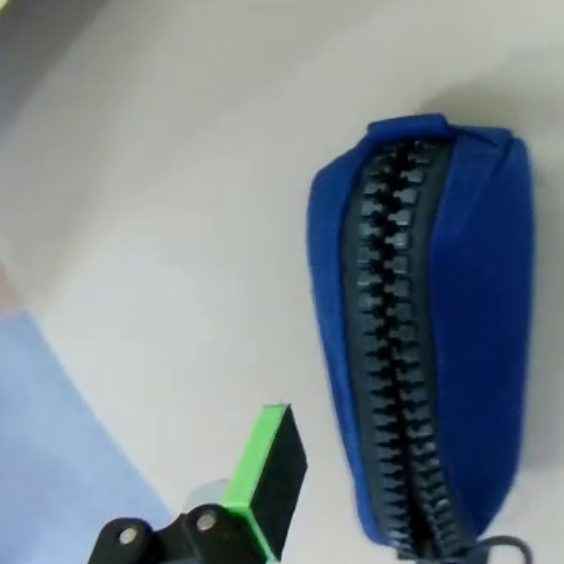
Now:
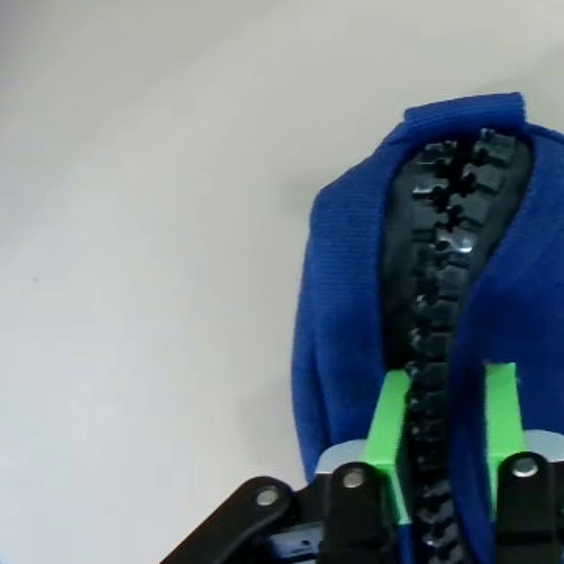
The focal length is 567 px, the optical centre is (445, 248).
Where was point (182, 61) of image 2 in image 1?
[279, 67]
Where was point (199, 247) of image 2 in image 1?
[294, 204]
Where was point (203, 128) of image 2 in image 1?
[297, 118]
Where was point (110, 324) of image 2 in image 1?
[226, 258]
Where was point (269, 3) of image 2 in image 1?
[343, 25]
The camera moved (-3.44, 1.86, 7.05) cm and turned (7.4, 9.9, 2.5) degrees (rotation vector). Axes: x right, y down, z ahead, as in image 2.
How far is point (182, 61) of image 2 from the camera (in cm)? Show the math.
Match in image 1: (279, 67)
Lens distortion: too large to triangulate
Estimated depth ≈ 19.4 cm
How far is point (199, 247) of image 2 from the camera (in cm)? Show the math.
Match in image 1: (294, 204)
Lens distortion: too large to triangulate
Estimated depth ≈ 20.4 cm
